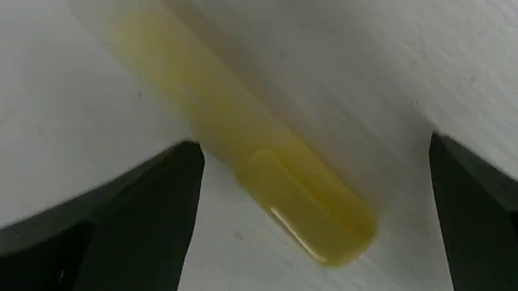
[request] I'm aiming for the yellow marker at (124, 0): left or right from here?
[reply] Left
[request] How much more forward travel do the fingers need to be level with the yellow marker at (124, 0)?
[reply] 1.5 inches
